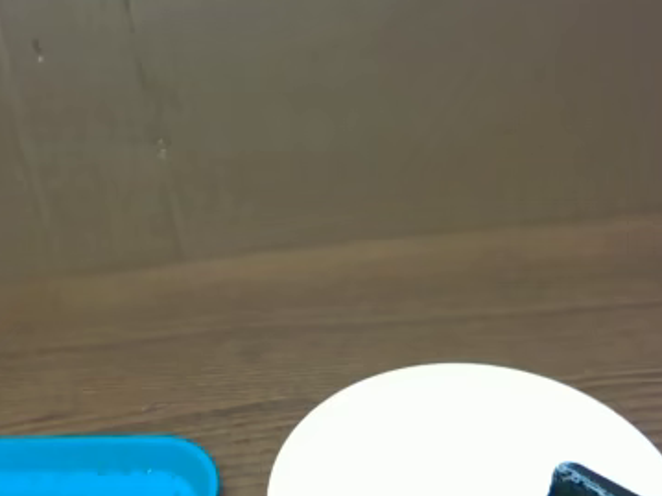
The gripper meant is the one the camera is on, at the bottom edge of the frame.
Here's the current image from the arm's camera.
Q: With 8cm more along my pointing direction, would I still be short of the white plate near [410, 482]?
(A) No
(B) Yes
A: (B) Yes
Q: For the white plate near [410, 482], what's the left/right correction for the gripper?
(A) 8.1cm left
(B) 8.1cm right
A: (B) 8.1cm right
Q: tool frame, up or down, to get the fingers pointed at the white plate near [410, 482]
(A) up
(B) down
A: (B) down
